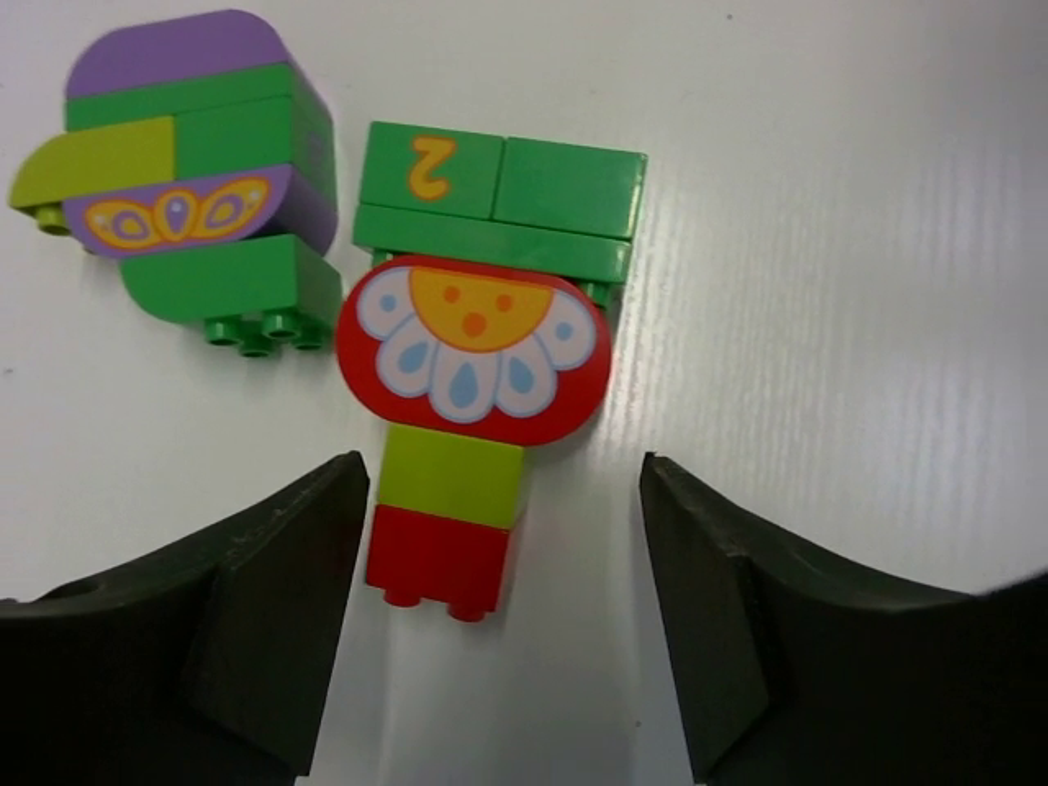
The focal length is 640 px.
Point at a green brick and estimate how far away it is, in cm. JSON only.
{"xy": [554, 187], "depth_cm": 14.1}
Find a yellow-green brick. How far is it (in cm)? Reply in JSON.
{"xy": [438, 474], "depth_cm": 14.3}
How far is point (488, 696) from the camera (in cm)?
16.8
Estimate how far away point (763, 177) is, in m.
0.18
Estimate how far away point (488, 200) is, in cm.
14.2
